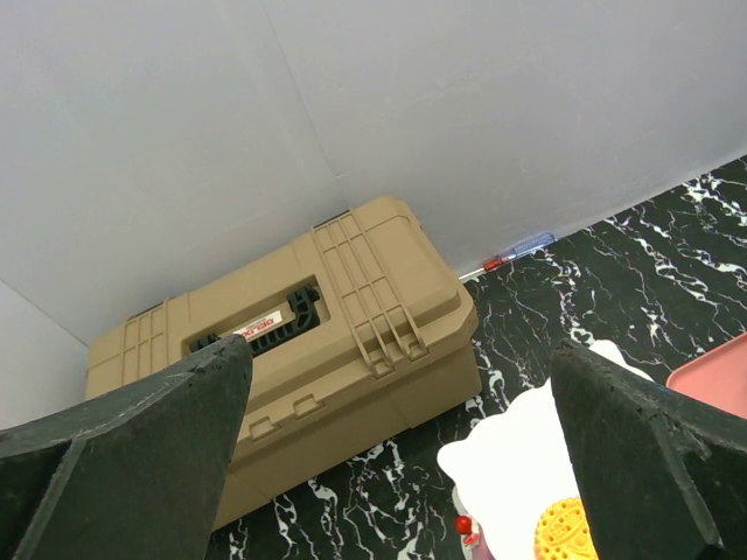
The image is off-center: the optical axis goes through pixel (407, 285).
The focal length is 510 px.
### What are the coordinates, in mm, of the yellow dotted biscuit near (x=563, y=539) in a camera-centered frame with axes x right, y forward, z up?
(88, 283, -144)

